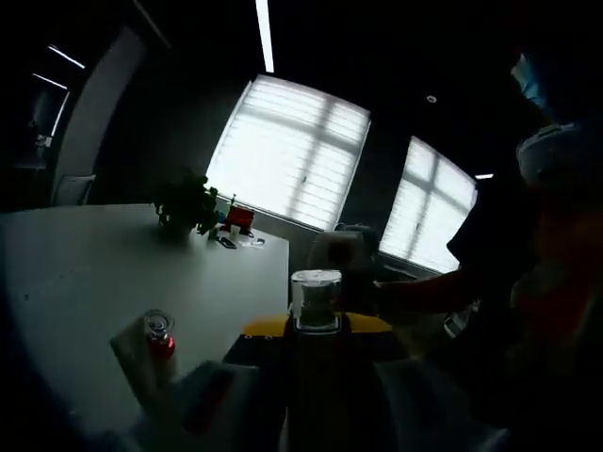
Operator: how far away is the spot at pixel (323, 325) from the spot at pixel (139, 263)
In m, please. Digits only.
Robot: 0.689
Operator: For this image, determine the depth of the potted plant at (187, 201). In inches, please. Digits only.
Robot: 31.4
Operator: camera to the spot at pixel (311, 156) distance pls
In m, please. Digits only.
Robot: 2.419
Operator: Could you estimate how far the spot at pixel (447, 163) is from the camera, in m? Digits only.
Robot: 2.572
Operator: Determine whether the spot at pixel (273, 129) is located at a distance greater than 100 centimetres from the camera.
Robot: Yes
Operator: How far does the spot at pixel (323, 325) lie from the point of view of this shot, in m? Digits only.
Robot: 0.102
